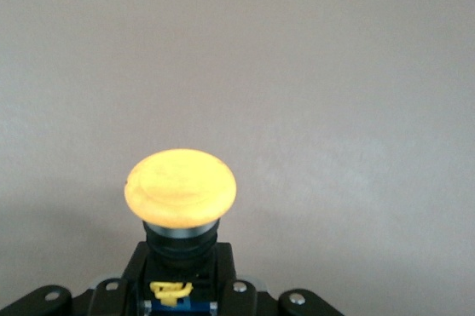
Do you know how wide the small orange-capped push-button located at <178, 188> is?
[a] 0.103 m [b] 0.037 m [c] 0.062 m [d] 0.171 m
b

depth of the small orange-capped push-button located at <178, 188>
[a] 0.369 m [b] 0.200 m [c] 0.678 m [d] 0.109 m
d

